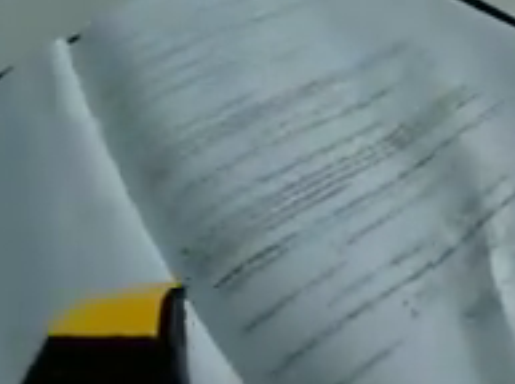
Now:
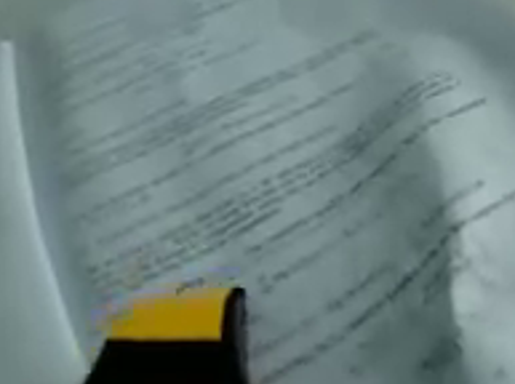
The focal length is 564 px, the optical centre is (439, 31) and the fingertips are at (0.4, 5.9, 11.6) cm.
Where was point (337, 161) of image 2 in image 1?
[387, 152]
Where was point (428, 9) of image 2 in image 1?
[453, 24]
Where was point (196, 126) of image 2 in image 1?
[262, 118]
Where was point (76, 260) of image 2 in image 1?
[174, 235]
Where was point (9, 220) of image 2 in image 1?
[102, 203]
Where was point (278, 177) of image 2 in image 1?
[338, 162]
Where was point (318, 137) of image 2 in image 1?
[370, 130]
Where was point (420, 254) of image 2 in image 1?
[459, 233]
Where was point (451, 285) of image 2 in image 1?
[489, 257]
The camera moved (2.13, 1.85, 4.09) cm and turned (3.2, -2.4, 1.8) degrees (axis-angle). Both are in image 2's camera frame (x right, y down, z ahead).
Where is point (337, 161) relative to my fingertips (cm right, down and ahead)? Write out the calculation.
In image 1: (387, 152)
Lens distortion: small
With the camera's turn undone = (387, 152) rotated by (-3.2, 2.4, -1.8) degrees = (415, 186)
Disparity in x = 415 - 337 = 78 px
Pixels from centre = 415 - 439 = -24 px
Depth = (focal length * move right - pixels from centre * move ahead) / disparity = (564 * 2.13 - (-24) * 4.09) / 78 = (1201.32 - (-98.16)) / 78 = 1299.48 / 78 = 16.7 cm
Right of the camera: about -3.1 cm
Down from the camera: about 4.0 cm
From the fingertips = (right, down, depth) - fingertips = (-3.1, 4.0, 16.7) - (0.4, 5.9, 11.6) = (-3.5, -1.9, 5.1) cm
Between the fingers? no
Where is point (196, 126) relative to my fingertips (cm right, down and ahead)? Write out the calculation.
In image 1: (262, 118)
Lens distortion: too large to triangulate
Depth by eye: about 17.3 cm
Right of the camera: about -8.1 cm
Down from the camera: about 3.2 cm
From the fingertips = (right, down, depth) - fingertips = (-8.1, 3.2, 17.3) - (0.4, 5.9, 11.6) = (-8.5, -2.7, 5.7) cm
Between the fingers? no
